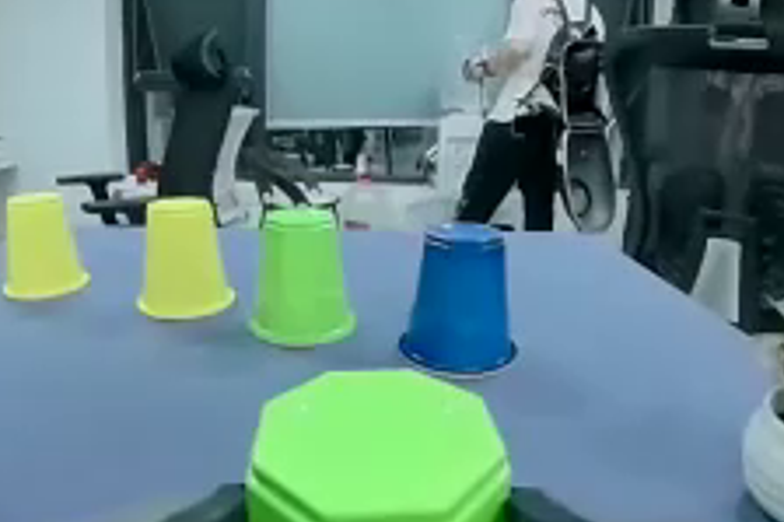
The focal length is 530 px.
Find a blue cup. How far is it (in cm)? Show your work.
Position in the image: (460, 317)
Edges: (418, 299), (505, 299)
Apparent span = 505 - 418 = 87 px
True span ≈ 5.1 cm
Depth = focal length × true span / apparent span = 530 × 5.1 / 87 = 31.1 cm
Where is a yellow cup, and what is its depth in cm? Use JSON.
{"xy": [187, 289], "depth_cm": 36.7}
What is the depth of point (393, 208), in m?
3.018
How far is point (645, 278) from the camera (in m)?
0.469
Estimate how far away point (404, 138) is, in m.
3.549
